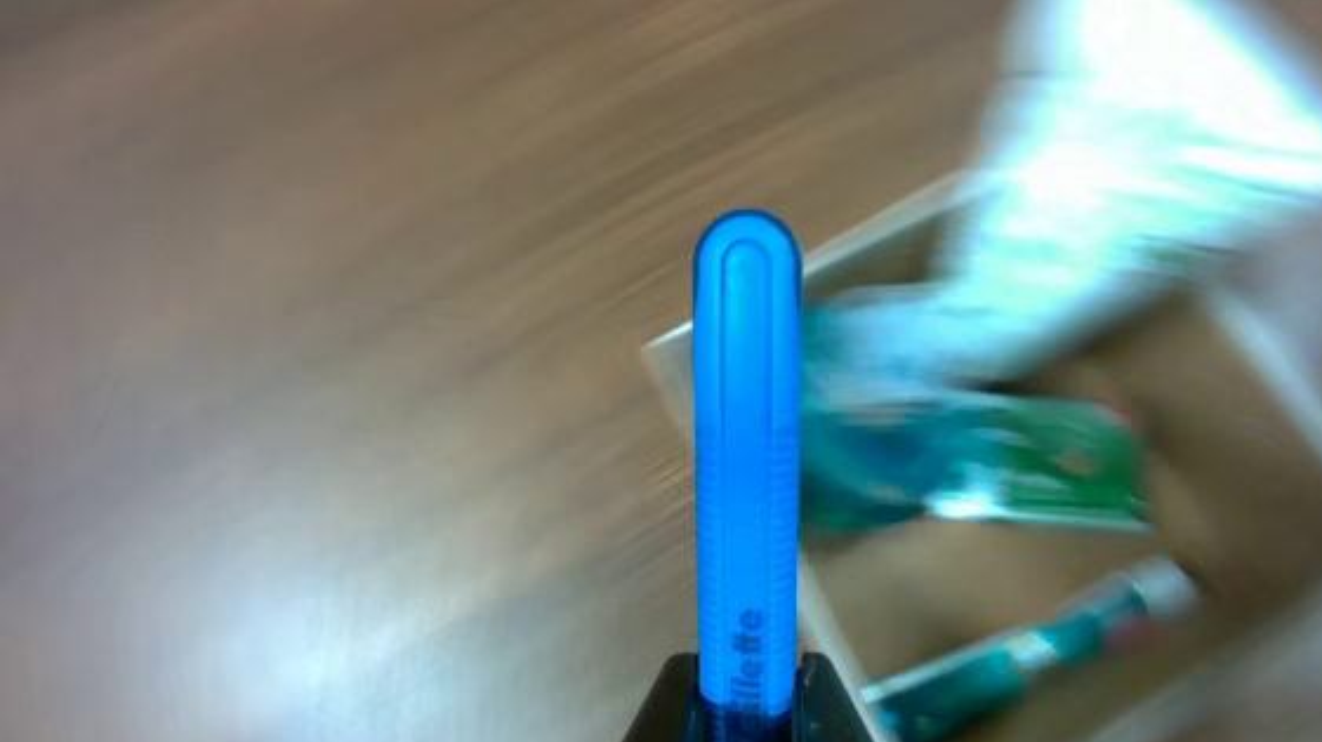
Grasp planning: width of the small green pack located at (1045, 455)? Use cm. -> 5.3cm
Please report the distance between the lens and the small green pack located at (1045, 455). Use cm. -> 32.4cm
